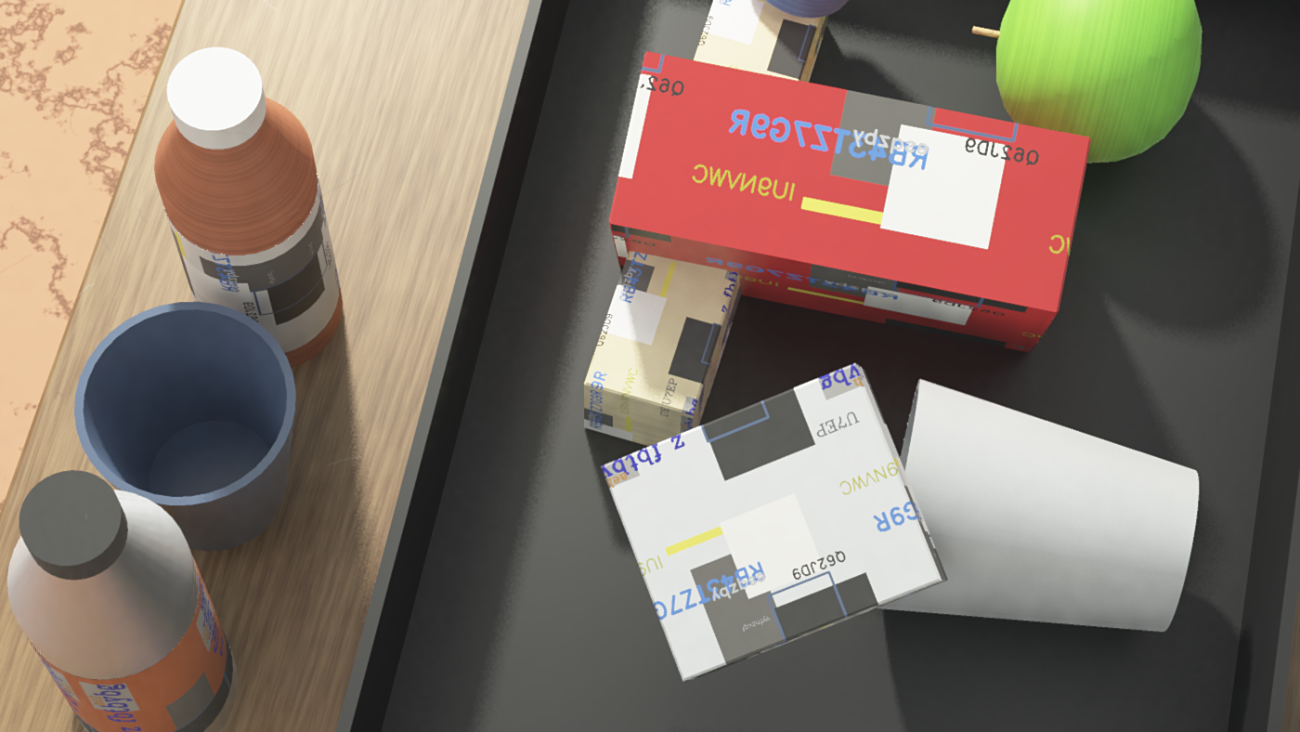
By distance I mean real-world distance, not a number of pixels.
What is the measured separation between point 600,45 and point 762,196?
0.501 ft

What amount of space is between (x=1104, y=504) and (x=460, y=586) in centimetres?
23.1

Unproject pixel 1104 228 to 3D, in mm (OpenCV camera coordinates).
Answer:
(173, -52, 1038)

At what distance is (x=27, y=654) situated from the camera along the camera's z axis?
3.171 ft

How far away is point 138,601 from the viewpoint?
83.1 centimetres

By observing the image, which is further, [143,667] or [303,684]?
[303,684]

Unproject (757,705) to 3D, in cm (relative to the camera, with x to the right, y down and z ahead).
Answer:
(3.8, 12.0, 96.1)

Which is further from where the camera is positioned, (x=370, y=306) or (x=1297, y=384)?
(x=370, y=306)

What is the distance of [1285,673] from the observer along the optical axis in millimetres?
895

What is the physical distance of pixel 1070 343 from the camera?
3.342 feet

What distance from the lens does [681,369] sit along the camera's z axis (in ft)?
3.167

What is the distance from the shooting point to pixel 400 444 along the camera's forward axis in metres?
1.001

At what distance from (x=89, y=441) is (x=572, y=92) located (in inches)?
9.83

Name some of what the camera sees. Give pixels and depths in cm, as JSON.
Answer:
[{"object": "cup", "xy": [192, 418], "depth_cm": 99.4}]

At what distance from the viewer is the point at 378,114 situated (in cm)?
105.4

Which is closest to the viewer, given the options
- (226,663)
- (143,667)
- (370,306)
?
(143,667)

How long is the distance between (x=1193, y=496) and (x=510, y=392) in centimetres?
25.2

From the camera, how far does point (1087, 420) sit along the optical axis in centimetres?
100.7
